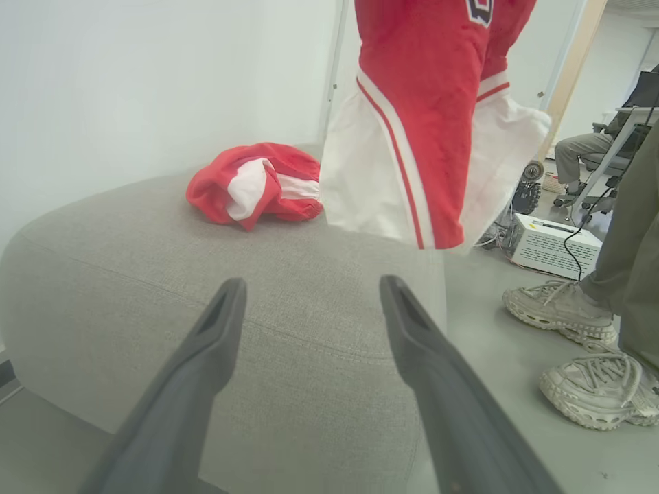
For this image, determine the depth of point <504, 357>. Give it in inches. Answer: approx. 32.7 in
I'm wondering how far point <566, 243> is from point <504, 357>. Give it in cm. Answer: approx. 68.1 cm
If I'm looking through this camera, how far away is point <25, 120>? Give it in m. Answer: approx. 0.480 m
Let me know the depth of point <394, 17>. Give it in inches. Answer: approx. 9.0 in
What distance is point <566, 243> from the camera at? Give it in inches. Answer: approx. 49.3 in
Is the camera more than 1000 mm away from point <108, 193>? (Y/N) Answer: N
